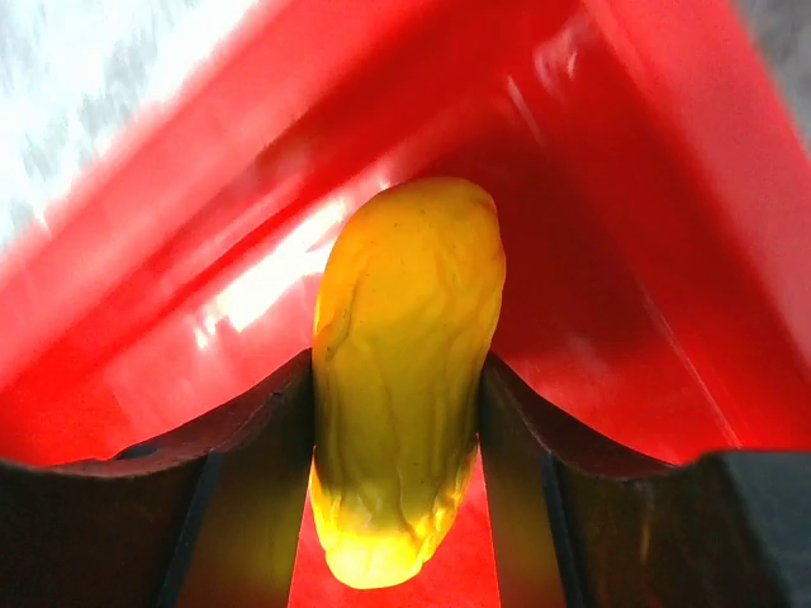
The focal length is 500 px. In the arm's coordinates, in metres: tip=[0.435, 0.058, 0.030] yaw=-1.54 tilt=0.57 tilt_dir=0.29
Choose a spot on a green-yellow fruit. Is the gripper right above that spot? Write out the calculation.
Green-yellow fruit: at (409, 297)
Going straight down, the gripper lands at: (397, 363)
Offset right in the picture ≈ 0.009 m
Offset up in the picture ≈ 0.030 m
Picture right, in the arm's axes = (cos(yaw), sin(yaw)) = (cos(-1.54), sin(-1.54)) = (0.031, -1.000)
Picture up, in the arm's axes = (-sin(yaw), cos(yaw)) = (1.000, 0.031)
Move = offset right · picture right + offset up · picture up = 0.009 · (0.031, -1.000) + 0.030 · (1.000, 0.031) = (0.030, -0.008) m
Target = tip + move = (0.435, 0.058) + (0.030, -0.008) = (0.465, 0.050) m
Distance to move = √(0.030² + (-0.008)²) = 0.031 m
Lined up (within 0.02 m)? 0.031 ≥ 0.02, so no
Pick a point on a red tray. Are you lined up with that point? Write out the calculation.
Red tray: at (615, 233)
Going straight down, the gripper lands at: (397, 363)
Offset right in the picture ≈ 0.059 m
Offset up in the picture ≈ 0.038 m
Picture right, in the arm's axes = (cos(yaw), sin(yaw)) = (cos(-1.54), sin(-1.54)) = (0.031, -1.000)
Picture up, in the arm's axes = (-sin(yaw), cos(yaw)) = (1.000, 0.031)
Move = offset right · picture right + offset up · picture up = 0.059 · (0.031, -1.000) + 0.038 · (1.000, 0.031) = (0.040, -0.058) m
Target = tip + move = (0.435, 0.058) + (0.040, -0.058) = (0.475, 0.000) m
Distance to move = √(0.040² + (-0.058)²) = 0.070 m
Lined up (within 0.02 m)? 0.070 ≥ 0.02, so no
